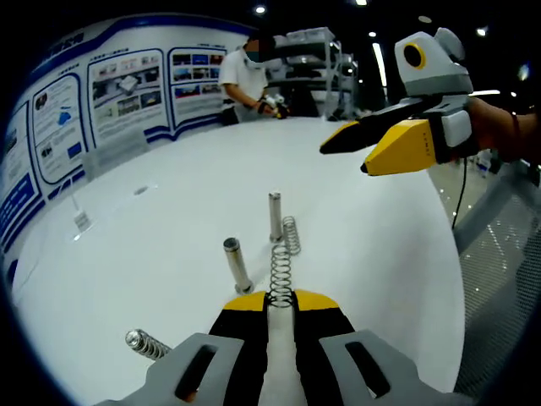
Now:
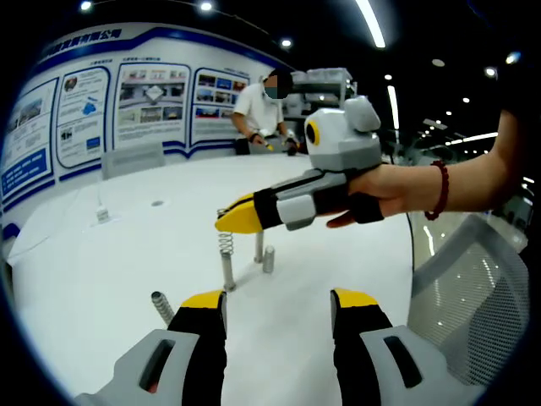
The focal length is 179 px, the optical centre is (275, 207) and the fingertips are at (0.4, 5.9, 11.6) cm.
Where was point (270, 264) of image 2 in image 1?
[294, 239]
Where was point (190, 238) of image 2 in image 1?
[182, 225]
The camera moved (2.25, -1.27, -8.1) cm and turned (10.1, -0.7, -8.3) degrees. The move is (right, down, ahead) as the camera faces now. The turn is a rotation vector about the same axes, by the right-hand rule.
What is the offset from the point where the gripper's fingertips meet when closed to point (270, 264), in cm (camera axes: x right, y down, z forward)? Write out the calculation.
In image 1: (294, 239)
Lens distortion: small
With the camera's turn undone = (294, 239) rotated by (-10.1, 0.7, 8.3) degrees = (290, 276)
Shift in x = 290 - 270 = 20 px
Pixels from centre = 290 - 275 = 15 px
Depth = (focal length * move right - pixels from centre * move ahead) / shift = (179 * 2.25 - 15 * (-8.1)) / 20 = (402.75 - (-121.5)) / 20 = 524.25 / 20 = 26.2 cm
Right of the camera ≈ -0.6 cm
Down from the camera ≈ 8.6 cm
Offset = (right, down, depth) - fingertips = (-0.6, 8.6, 26.2) - (0.4, 5.9, 11.6) = (-1.0, 2.7, 14.6) cm
Between the fingers? no
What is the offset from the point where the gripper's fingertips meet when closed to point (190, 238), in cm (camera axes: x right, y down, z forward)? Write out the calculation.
In image 1: (182, 225)
Lens distortion: small
With the camera's turn undone = (182, 225) rotated by (-10.1, 0.7, 8.3) degrees = (178, 243)
Shift in x = 178 - 190 = -12 px
Pixels from centre = 178 - 275 = -97 px
Depth = (focal length * move right - pixels from centre * move ahead) / shift = (179 * 2.25 - (-97) * (-8.1)) / (-12) = (402.75 - 785.7) / (-12) = -382.95 / (-12) = 31.9 cm
Right of the camera ≈ -16.5 cm
Down from the camera ≈ 6.2 cm
Offset = (right, down, depth) - fingertips = (-16.5, 6.2, 31.9) - (0.4, 5.9, 11.6) = (-16.9, 0.3, 20.3) cm
Between the fingers? no
